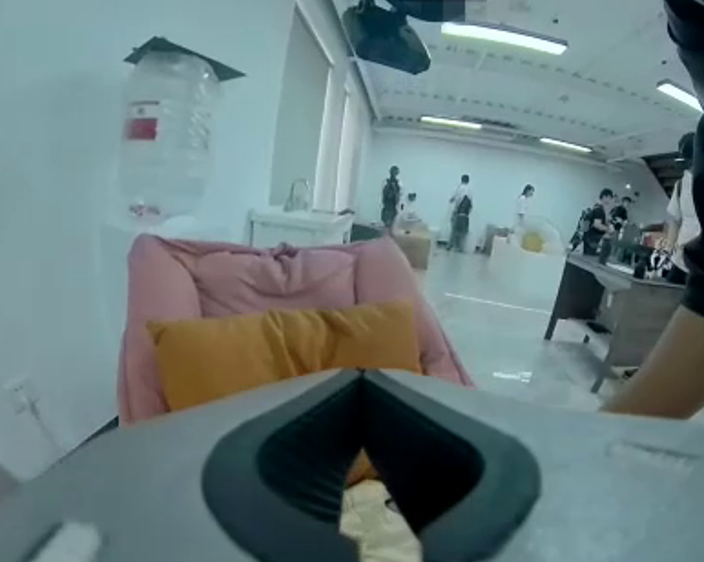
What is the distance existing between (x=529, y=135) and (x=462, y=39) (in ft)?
8.008

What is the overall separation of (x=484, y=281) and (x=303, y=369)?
3.525 meters

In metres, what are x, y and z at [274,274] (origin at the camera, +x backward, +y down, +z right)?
(-0.562, -0.011, -0.161)

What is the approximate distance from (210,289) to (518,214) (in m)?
4.932

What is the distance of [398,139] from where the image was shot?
4235 mm

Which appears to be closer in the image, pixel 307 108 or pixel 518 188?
pixel 307 108

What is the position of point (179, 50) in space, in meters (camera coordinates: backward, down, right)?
(-0.473, -0.560, -0.444)

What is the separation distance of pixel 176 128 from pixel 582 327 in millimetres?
2725

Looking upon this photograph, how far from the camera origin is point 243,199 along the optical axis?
4.663 ft

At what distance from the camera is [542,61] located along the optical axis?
2164 mm

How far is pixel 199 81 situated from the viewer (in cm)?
55.8

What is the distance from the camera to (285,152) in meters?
2.044

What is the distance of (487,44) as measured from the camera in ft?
7.068

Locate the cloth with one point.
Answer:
[382, 546]

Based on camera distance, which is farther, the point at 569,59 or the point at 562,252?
the point at 562,252

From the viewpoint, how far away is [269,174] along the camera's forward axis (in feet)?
5.302

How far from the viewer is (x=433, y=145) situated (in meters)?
4.170

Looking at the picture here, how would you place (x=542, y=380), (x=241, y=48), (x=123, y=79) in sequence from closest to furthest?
(x=123, y=79), (x=241, y=48), (x=542, y=380)
